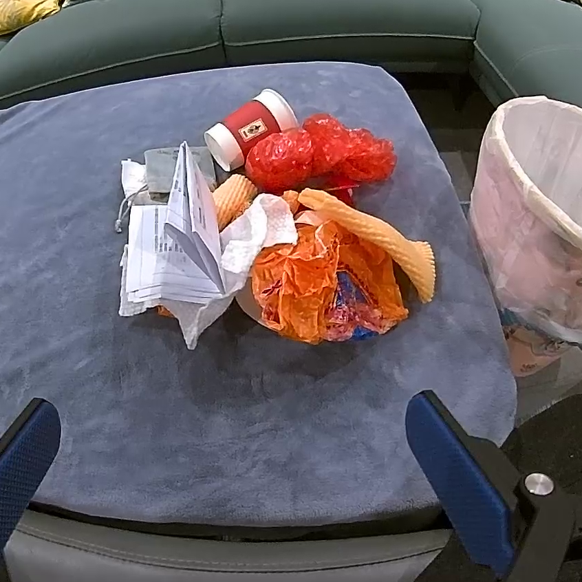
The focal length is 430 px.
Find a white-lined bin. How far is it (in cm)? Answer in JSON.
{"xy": [579, 212], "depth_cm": 39.4}
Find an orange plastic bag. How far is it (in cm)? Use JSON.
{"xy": [316, 288], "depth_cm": 27.2}
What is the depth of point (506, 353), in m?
0.296
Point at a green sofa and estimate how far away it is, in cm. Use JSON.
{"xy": [296, 19], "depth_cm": 89.8}
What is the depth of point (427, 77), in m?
1.188
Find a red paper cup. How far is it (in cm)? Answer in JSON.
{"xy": [252, 125], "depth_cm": 42.1}
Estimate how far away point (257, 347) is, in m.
0.335
